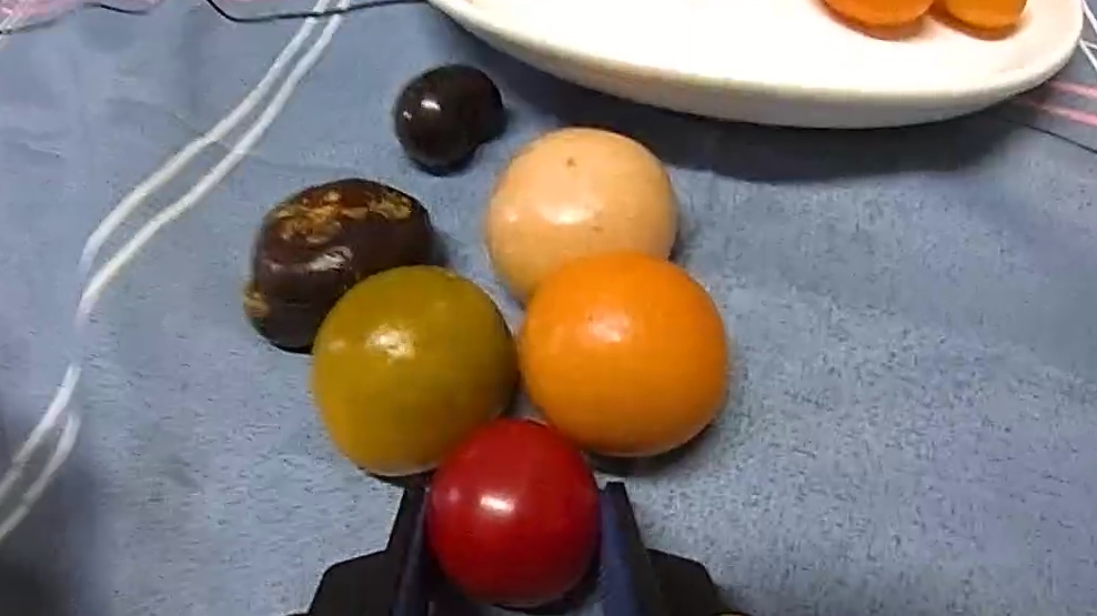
- To carry the yellow-green fruit at (410, 369) over to the pale fruit at (584, 212), should the arm head toward the right side of the frame?
- yes
- Once the picture is given a quarter turn to the right, is the yellow-green fruit at (410, 369) positioned lower or higher than the pale fruit at (584, 212)?
- higher
